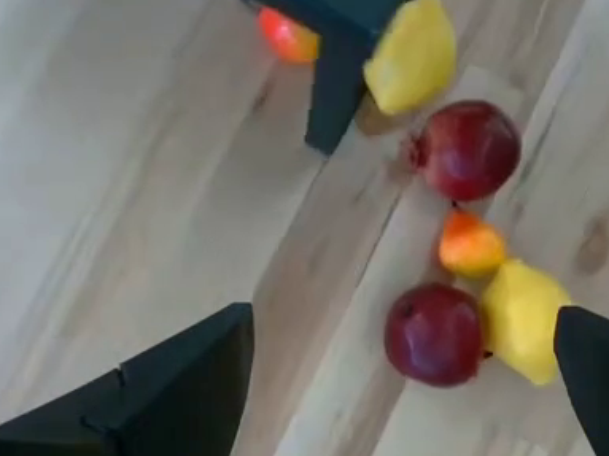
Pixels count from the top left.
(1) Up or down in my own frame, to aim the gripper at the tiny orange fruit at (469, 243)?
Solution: Move the gripper down.
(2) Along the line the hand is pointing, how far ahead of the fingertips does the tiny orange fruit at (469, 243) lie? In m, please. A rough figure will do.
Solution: It's 0.14 m.
